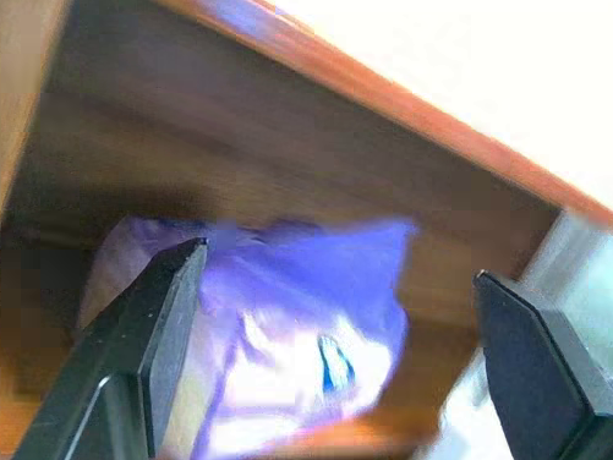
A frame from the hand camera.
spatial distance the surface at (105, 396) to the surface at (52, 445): 10 mm
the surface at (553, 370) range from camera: 80 mm
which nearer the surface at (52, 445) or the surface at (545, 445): the surface at (52, 445)
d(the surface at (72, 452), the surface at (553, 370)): 74 mm
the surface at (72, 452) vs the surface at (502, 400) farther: the surface at (502, 400)
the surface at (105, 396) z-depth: 69 mm
